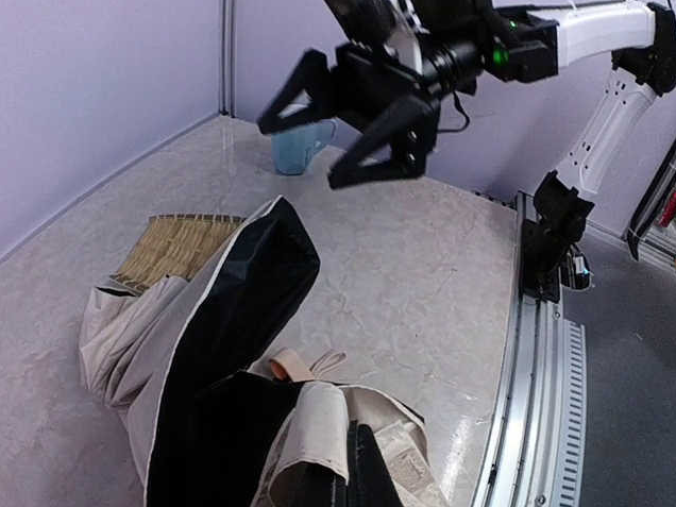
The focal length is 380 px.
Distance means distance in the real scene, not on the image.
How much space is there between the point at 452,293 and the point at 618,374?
28.1cm

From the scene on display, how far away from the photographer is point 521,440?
1.122 ft

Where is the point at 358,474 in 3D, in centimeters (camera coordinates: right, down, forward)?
(0.4, 4.6, 6.9)

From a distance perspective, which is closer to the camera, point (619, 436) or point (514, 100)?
point (619, 436)

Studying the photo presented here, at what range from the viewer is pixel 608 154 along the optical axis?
1.345 ft

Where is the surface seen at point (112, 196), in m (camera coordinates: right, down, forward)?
(-0.390, -0.099, 0.563)

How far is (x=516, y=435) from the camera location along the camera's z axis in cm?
34.6

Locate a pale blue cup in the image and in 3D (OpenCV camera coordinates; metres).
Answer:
(300, 147), at (-0.064, -0.180, 0.617)

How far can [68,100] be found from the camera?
47.1 centimetres

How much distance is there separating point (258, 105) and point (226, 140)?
186 millimetres

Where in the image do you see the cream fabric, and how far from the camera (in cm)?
(318, 423), 8.3 cm

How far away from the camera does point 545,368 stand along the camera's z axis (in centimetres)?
41.4

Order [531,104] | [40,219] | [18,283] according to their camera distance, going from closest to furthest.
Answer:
1. [18,283]
2. [40,219]
3. [531,104]

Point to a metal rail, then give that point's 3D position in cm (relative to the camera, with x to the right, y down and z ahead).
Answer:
(530, 349), at (25.1, 12.5, 43.5)

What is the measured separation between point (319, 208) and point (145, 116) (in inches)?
16.44

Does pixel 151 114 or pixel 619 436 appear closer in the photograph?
pixel 619 436

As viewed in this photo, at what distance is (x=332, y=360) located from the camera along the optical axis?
0.401 m

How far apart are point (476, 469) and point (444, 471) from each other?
1.38 inches

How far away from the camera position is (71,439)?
0.280 m

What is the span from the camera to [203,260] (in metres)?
0.474
